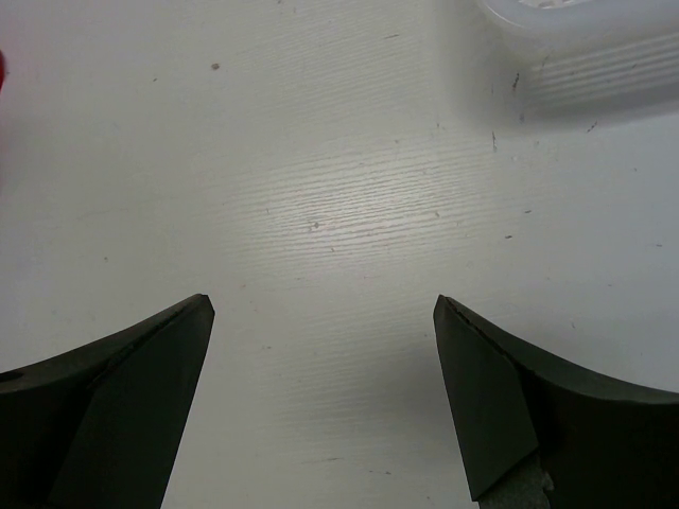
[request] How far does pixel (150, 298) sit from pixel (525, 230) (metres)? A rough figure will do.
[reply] 0.30 metres
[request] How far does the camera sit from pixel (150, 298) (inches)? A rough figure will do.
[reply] 14 inches
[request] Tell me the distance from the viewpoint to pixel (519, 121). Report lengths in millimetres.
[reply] 292 millimetres
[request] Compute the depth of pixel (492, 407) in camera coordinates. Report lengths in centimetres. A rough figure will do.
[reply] 10 centimetres
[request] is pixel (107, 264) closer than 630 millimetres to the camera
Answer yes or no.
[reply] Yes
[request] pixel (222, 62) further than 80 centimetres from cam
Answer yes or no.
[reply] No
